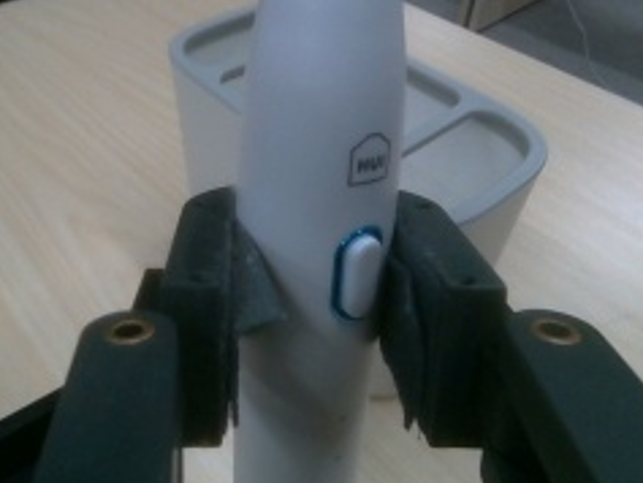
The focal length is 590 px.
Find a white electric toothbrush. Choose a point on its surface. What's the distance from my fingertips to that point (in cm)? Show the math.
Where the fingertips would meet: at (297, 229), depth ≈ 11.2 cm
White electric toothbrush: at (326, 66), depth ≈ 7.7 cm
Ahead = object depth − fingertip depth = 7.7 − 11.2 = -3.5 cm
Right of the fingertips ≈ 0.1 cm
Down from the fingertips ≈ -2.3 cm
Straight-line distance = √(ahead² + right² + down²) = √((-3.5)² + 0.1² + (-2.3)²) = 4.2 cm
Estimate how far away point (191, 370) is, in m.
0.073
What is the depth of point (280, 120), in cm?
8.0
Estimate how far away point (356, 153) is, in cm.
8.0
